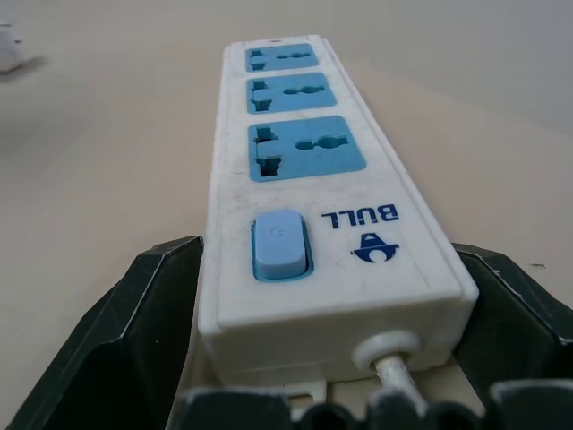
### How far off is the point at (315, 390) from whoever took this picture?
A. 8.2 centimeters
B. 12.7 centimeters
A

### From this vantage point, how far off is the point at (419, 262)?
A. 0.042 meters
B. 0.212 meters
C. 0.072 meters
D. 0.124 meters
C

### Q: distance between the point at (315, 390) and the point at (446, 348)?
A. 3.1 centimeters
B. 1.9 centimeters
A

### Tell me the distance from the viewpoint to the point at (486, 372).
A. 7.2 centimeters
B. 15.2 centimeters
A

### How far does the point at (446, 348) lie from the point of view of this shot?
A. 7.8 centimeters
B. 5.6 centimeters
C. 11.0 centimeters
A

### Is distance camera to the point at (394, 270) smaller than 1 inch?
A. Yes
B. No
B

